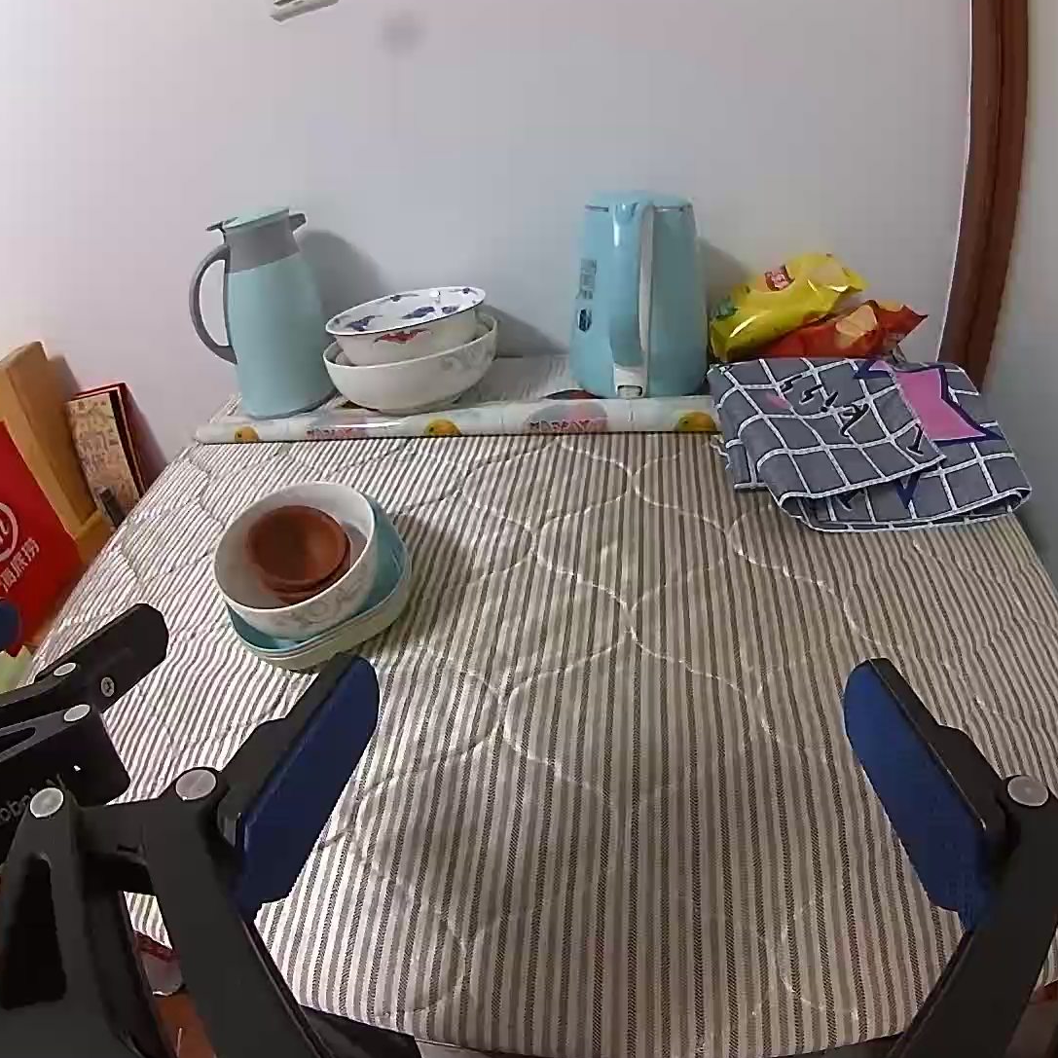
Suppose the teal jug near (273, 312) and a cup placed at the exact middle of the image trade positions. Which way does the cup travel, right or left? left
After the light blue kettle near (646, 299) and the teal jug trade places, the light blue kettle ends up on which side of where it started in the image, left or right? left
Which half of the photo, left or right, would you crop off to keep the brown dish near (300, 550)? right
